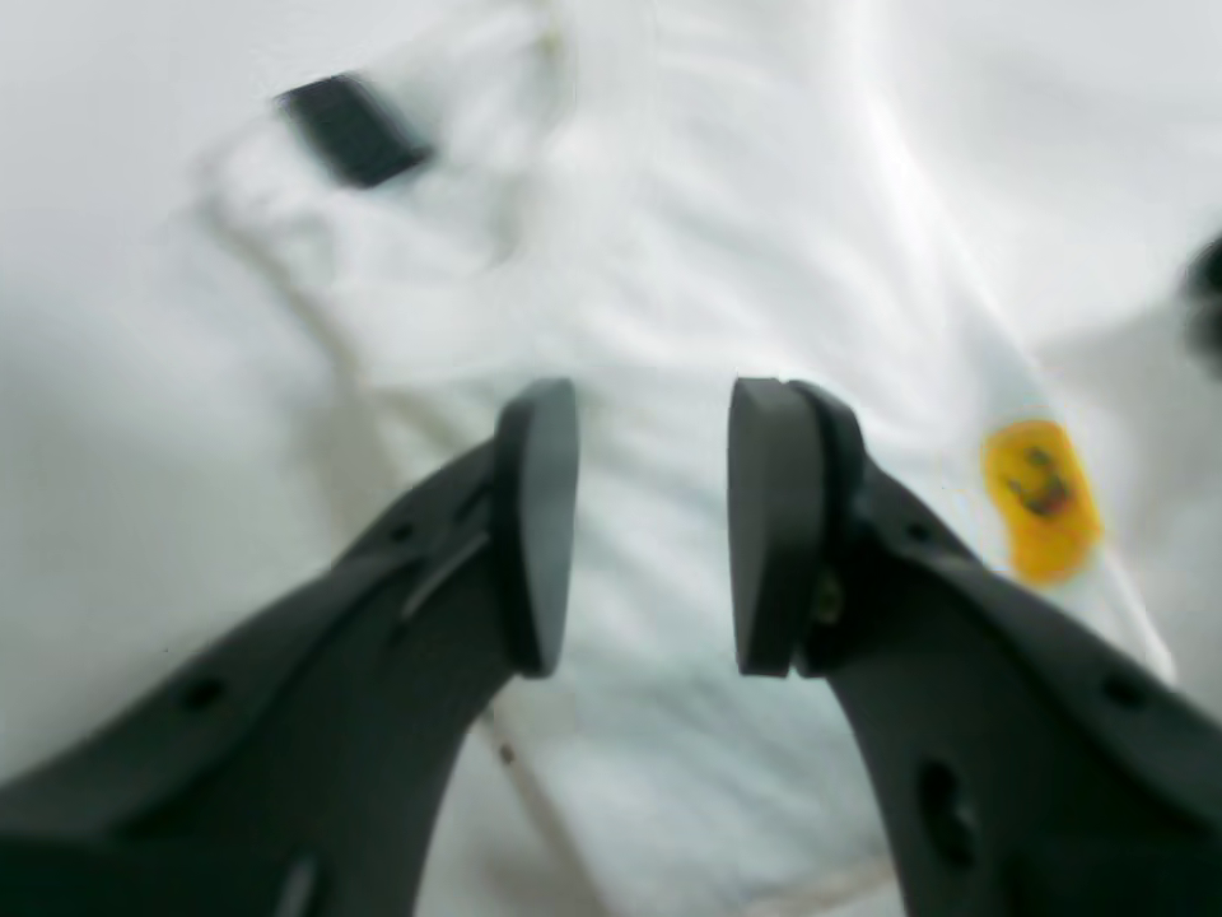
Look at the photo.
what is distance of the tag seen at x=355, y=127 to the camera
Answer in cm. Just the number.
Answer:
20.8
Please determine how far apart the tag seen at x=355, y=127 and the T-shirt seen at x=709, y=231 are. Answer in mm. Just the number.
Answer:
112
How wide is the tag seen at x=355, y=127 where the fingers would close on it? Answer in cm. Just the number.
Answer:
2.5
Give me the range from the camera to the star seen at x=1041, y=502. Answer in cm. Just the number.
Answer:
20.6
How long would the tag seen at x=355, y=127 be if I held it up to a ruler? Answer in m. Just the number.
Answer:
0.041
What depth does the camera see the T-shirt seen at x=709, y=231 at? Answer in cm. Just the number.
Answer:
20.8
